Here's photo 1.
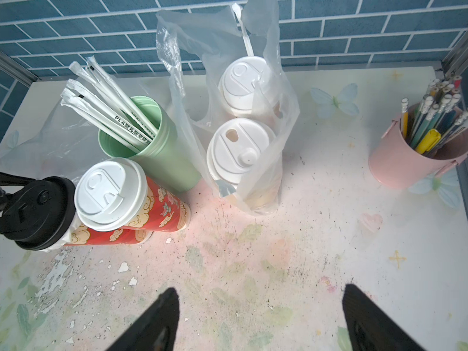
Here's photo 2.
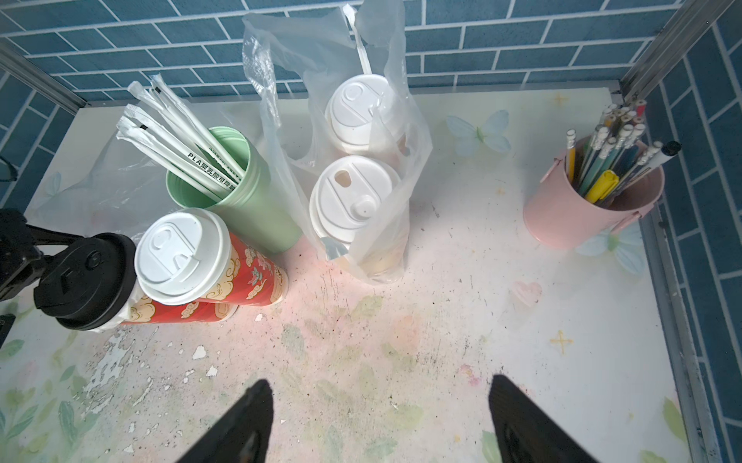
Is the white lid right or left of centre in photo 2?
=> Left.
